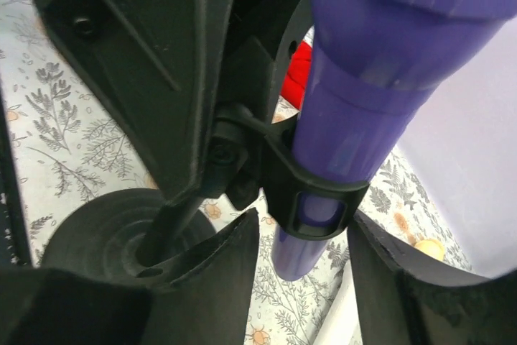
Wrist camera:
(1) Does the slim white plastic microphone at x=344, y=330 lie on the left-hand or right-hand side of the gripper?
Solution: Pretty sure it's right.
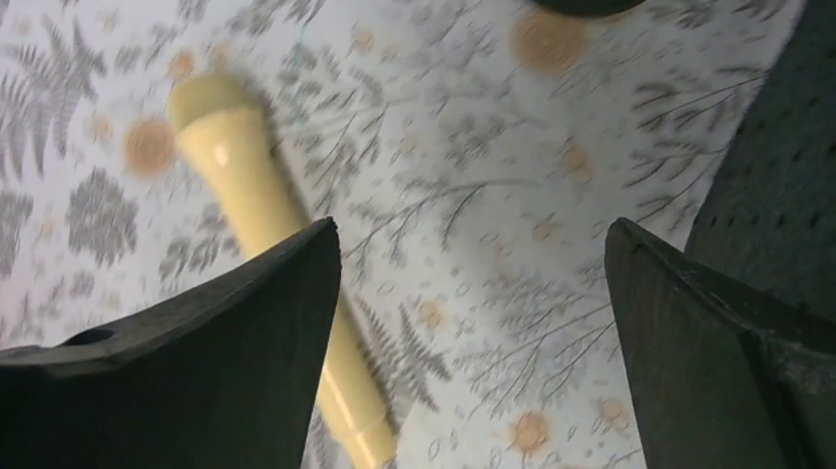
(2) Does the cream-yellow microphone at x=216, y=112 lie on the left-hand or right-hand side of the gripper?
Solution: Pretty sure it's left.
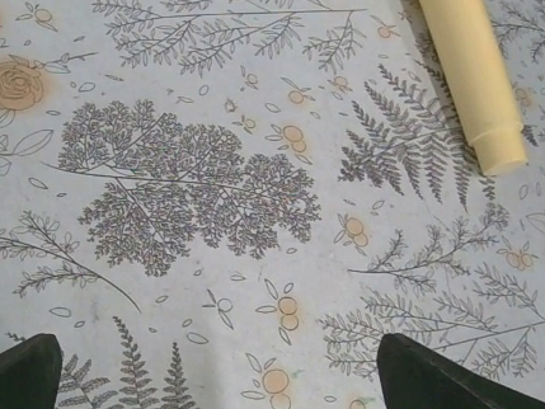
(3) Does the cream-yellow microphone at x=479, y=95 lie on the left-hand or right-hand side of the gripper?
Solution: Pretty sure it's right.
